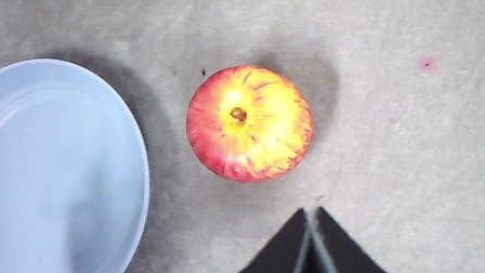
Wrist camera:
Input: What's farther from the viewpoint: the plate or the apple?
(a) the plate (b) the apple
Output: a
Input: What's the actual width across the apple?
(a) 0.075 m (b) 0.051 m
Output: a
